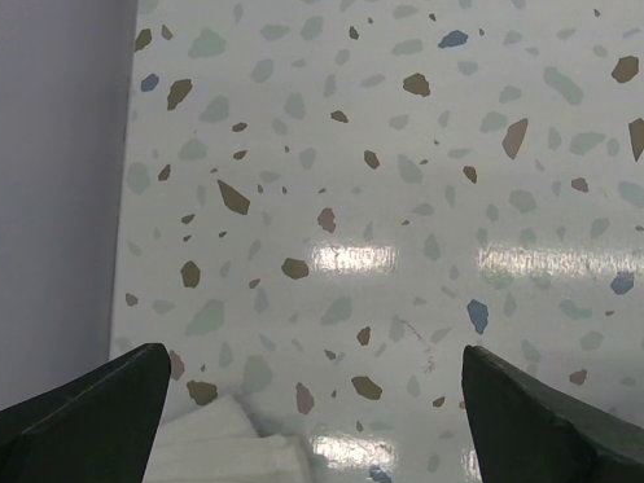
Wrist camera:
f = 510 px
(1) Is the folded white cloth @ (230, 475) less than 0.1 meters from the gripper's fingertips?
Solution: no
